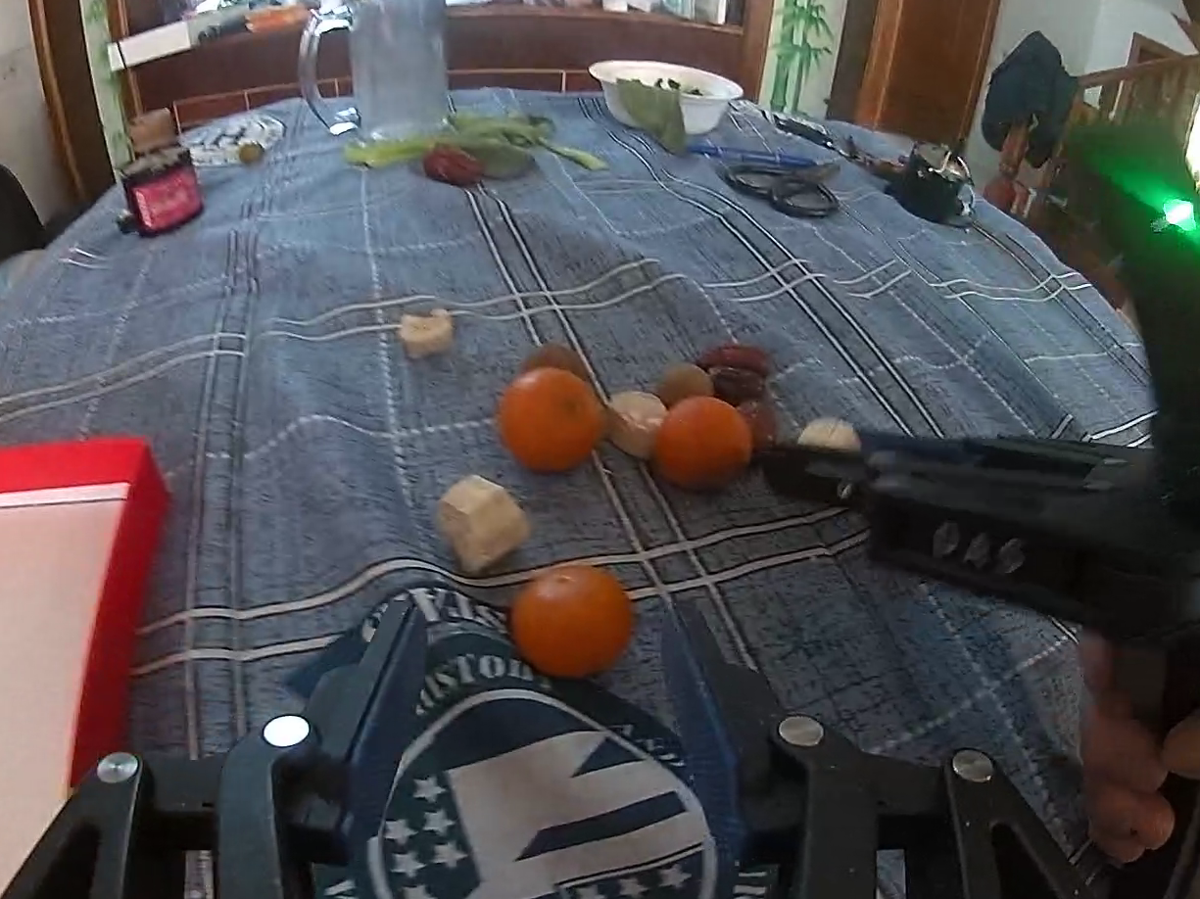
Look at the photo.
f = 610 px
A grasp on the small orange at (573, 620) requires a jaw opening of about 3.2 centimetres.
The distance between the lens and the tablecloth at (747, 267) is 31.8 centimetres.
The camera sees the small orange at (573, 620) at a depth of 14.6 centimetres.
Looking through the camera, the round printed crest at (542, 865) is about 12.1 centimetres away.
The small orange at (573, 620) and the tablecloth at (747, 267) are 25.2 centimetres apart.
